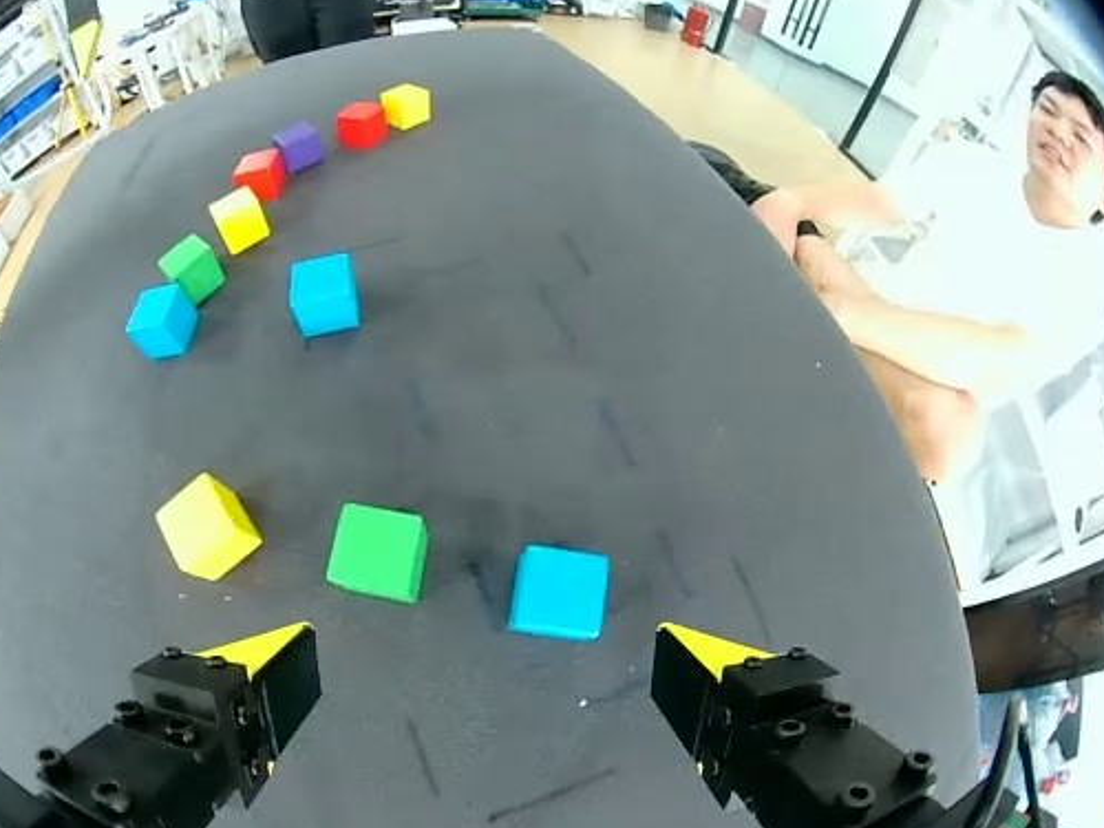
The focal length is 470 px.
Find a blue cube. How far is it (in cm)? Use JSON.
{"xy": [557, 592], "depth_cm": 15.8}
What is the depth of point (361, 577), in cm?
15.6
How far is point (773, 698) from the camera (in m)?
0.060
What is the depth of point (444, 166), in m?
0.289
